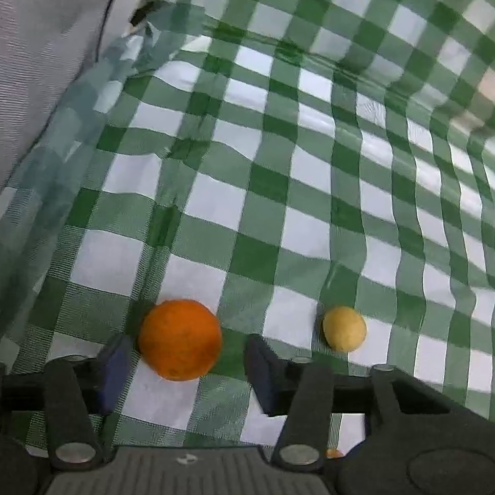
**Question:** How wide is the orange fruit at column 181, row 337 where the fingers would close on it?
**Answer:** 0.038 metres.

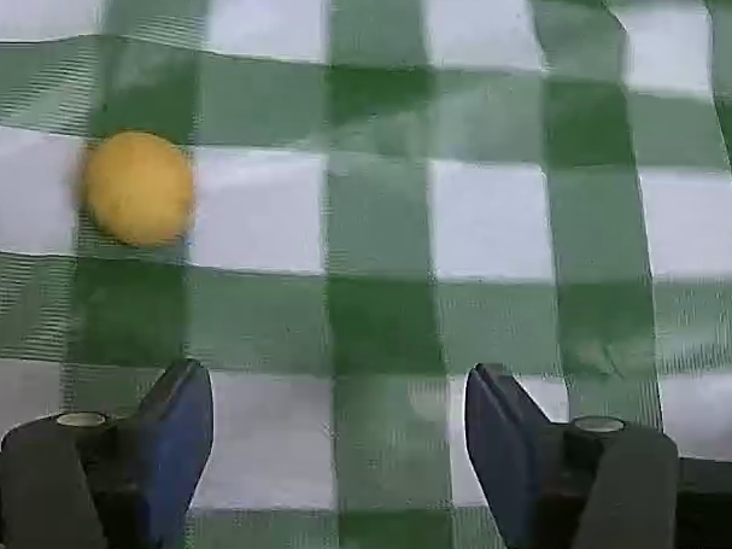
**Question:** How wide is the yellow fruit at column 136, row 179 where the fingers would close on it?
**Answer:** 0.024 metres.

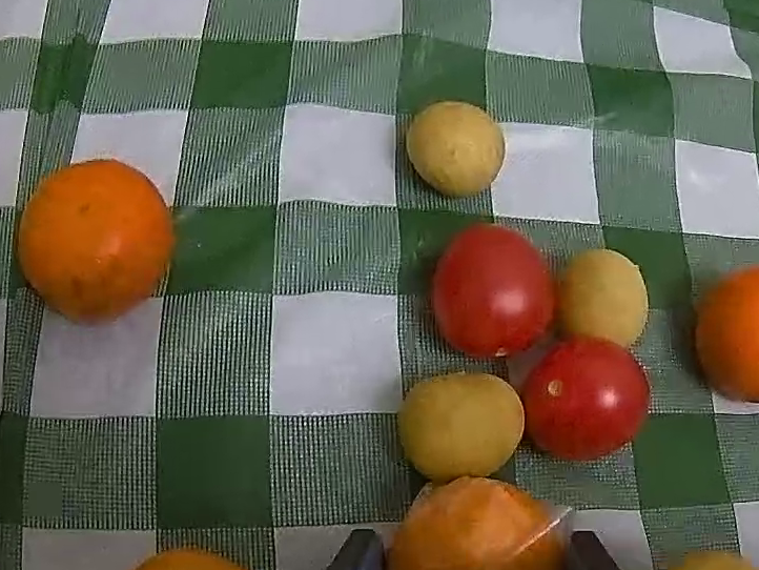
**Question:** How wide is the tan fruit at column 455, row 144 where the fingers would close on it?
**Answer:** 0.027 metres.

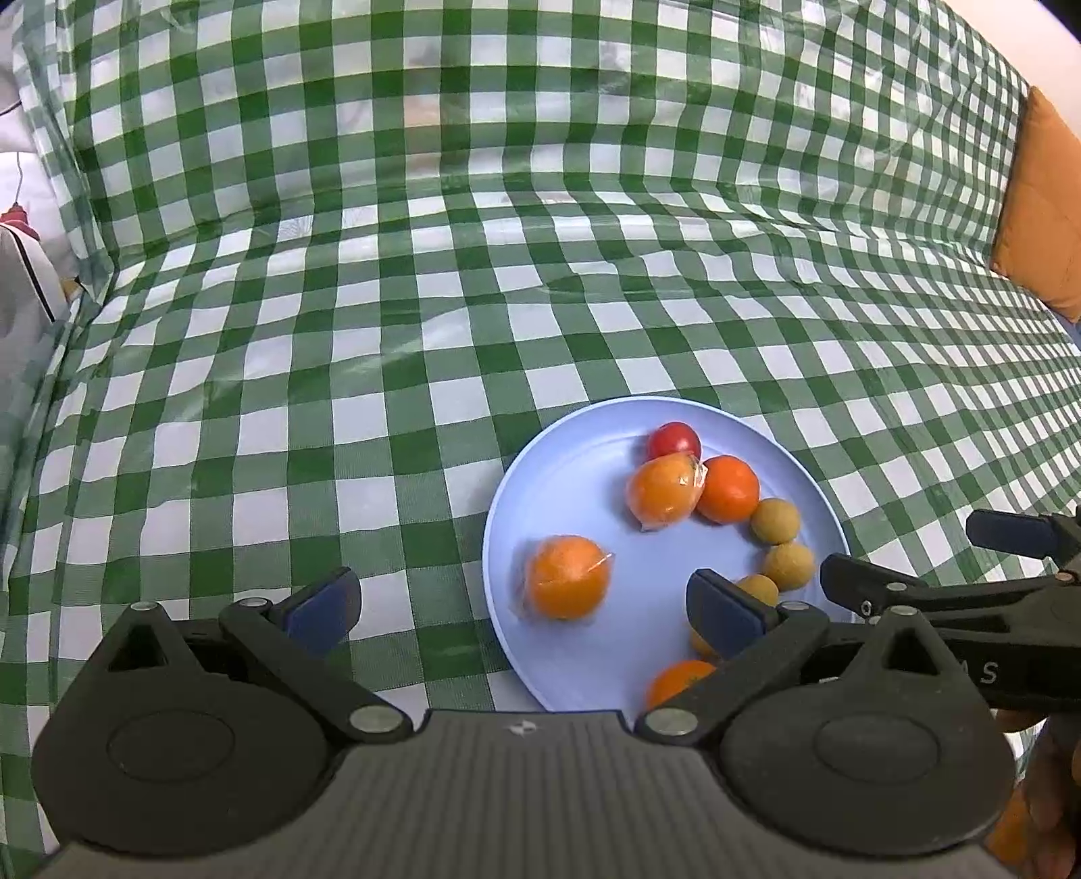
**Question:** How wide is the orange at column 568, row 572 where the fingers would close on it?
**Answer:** 0.036 metres.

